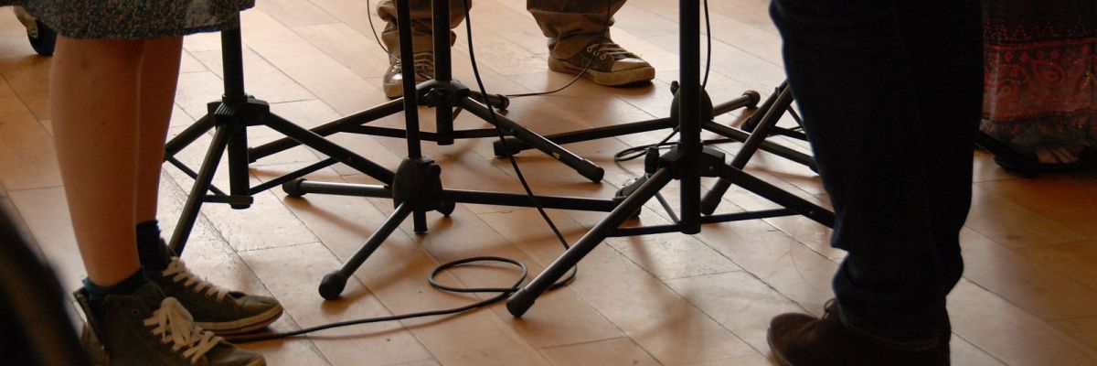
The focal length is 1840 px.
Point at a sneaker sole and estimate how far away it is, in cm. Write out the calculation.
Location: (605, 76)
Endpoints: (548, 67), (653, 78)
Apparent size = sqrt((653 - 548)**2 + (78 - 67)**2) = 106 px
Physical size ~ 24.7 cm
Depth = focal length * physical size / apparent size = 1840 * 24.7 / 106 = 428.8 cm
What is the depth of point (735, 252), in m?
3.128
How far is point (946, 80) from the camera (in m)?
2.486
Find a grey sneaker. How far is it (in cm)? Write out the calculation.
Location: (215, 301)
Endpoints: (144, 273), (272, 322)
Apparent size = sqrt((272 - 144)**2 + (322 - 273)**2) = 137 px
Physical size ~ 20.4 cm
Depth = focal length * physical size / apparent size = 1840 * 20.4 / 137 = 274.0 cm
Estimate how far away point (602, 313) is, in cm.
286.4
